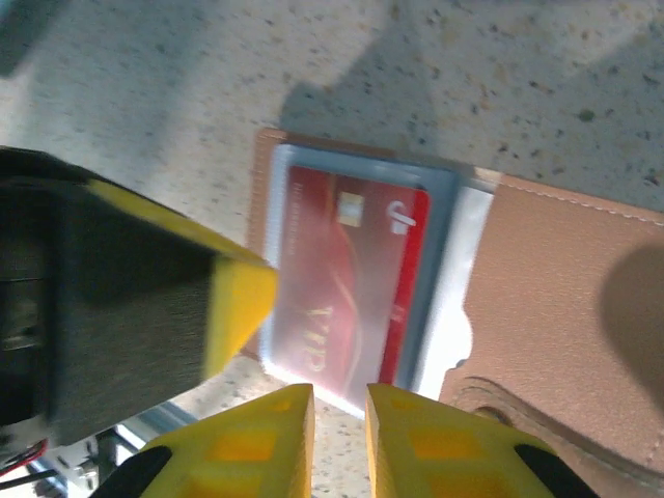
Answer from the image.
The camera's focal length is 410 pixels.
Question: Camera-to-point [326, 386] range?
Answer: 16.0 centimeters

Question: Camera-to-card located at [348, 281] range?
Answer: 14.5 centimeters

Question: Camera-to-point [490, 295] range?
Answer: 13.7 centimeters

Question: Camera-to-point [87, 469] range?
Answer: 30.3 centimeters

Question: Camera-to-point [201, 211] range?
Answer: 19.5 centimeters

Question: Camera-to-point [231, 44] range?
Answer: 16.7 centimeters

